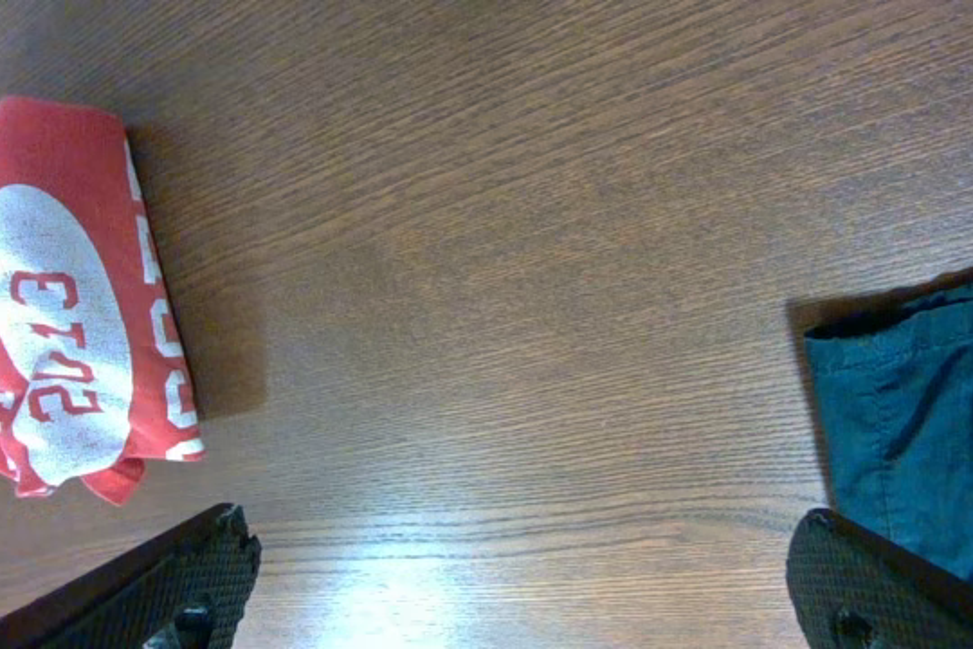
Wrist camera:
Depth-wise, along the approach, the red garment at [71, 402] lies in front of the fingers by 0.169 metres.
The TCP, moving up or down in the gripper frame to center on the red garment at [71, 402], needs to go 0.082 metres down.
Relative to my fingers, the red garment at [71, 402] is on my left.
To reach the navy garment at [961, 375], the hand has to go right.
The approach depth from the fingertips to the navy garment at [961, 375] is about 0.103 metres.
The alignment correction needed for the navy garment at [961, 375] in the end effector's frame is 0.150 metres right and 0.028 metres down.
